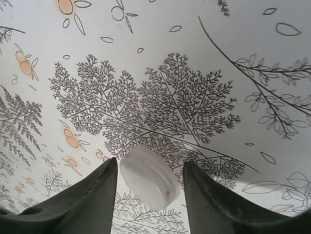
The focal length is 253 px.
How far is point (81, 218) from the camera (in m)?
0.076
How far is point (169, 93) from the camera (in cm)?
12.9
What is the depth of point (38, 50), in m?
0.154
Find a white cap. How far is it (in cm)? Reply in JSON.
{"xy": [149, 178], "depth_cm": 14.8}
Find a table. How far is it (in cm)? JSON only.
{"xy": [254, 76], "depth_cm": 10.5}
